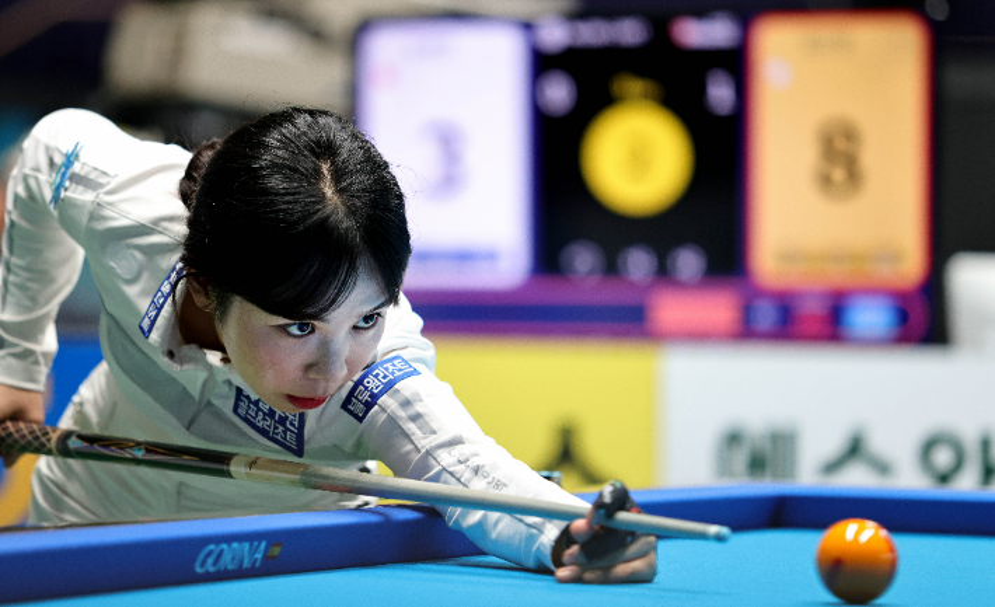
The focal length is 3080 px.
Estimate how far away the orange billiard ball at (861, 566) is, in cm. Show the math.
Edge pixels: (856, 517), (856, 604)
True span ≈ 7.1 cm
Span in the image = 604 - 517 = 87 px
Distance = focal length × true span / span in the image = 3080 × 7.1 / 87 = 251.4 cm
